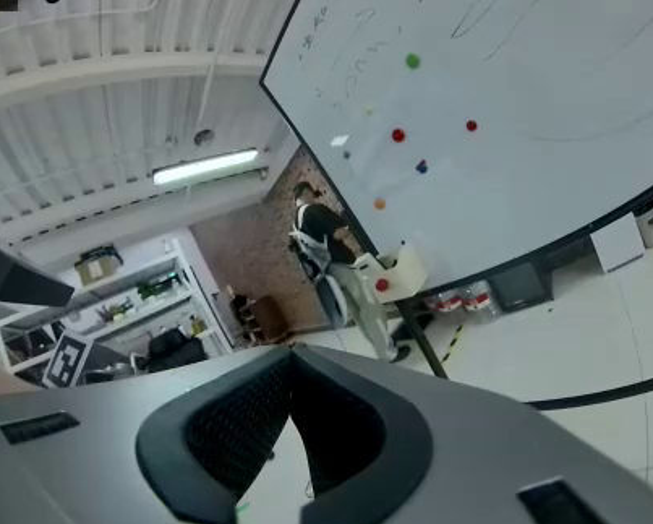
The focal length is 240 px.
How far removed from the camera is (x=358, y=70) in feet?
1.62

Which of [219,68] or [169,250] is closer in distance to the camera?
[219,68]

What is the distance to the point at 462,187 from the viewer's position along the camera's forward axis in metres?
0.48

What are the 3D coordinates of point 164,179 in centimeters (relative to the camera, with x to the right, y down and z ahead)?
(-149.0, -72.4, 188.3)

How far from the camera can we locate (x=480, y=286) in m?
1.69

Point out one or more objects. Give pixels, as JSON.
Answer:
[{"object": "whiteboard", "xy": [554, 51]}]

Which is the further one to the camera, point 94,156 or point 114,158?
point 114,158

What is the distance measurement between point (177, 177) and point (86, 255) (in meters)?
1.19

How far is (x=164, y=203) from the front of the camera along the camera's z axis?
8.622 ft

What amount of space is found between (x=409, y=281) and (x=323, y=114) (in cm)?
51.3

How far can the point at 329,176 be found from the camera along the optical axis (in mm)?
718

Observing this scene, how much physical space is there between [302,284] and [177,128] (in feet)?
9.80

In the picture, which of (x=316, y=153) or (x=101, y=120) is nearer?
(x=316, y=153)

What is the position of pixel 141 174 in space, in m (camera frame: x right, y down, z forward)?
(-2.023, -0.902, 2.134)

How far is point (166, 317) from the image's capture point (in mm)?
2212

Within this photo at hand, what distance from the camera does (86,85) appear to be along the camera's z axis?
33.34 inches

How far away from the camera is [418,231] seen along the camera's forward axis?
23.76 inches

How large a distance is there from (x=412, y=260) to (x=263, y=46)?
2211 mm
